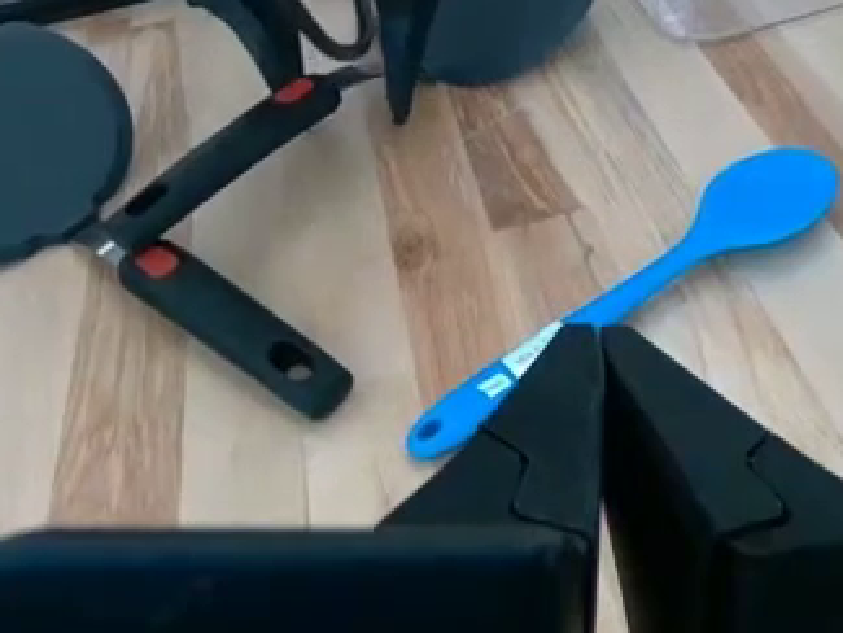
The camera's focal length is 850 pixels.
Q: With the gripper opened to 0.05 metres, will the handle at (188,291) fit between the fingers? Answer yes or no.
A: Yes
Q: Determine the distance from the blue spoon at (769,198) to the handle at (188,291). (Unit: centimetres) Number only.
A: 23.2
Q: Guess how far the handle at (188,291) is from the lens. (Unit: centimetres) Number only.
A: 32.6
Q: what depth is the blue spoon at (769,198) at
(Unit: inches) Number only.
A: 13.3
